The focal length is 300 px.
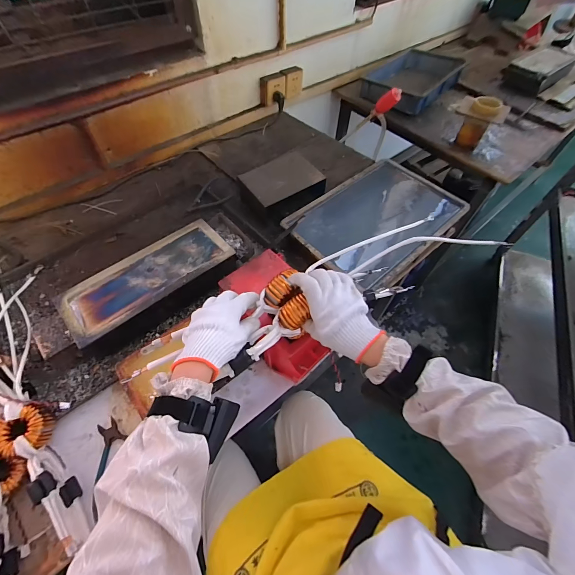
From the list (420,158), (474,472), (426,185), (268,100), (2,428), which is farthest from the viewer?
(420,158)

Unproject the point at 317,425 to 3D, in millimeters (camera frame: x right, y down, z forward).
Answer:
(60, 270, 579)

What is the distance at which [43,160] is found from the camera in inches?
32.02

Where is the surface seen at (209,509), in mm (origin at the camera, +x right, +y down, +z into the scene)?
(-144, 411, 549)

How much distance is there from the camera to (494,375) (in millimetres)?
1361

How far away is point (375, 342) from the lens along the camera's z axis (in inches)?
15.89

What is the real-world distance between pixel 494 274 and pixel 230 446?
1895 mm

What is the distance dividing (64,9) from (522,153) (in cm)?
146.1

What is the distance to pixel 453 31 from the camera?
64.90 inches

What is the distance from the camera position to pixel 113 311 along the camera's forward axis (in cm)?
57.6

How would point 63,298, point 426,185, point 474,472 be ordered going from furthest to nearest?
point 426,185, point 63,298, point 474,472

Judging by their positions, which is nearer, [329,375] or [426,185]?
[426,185]

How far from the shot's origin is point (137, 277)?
2.017ft

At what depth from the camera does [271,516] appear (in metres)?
0.496

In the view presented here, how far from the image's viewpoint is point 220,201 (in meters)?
0.844

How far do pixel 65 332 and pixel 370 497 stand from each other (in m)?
0.612

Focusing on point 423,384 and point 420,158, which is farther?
point 420,158

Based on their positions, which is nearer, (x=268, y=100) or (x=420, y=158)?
(x=268, y=100)

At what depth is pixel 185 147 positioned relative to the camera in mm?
1026

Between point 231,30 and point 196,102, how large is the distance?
0.230 m

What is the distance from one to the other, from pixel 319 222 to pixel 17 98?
2.522 feet

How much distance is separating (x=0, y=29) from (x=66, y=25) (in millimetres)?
126

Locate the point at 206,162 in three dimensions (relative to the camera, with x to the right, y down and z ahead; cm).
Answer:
(-27.3, -42.1, 99.3)
